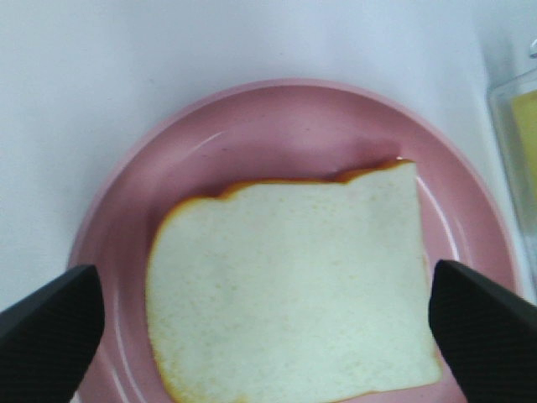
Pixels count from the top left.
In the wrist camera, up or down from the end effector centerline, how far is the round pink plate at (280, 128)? 3 centimeters up
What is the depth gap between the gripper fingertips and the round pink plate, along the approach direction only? 9 centimeters
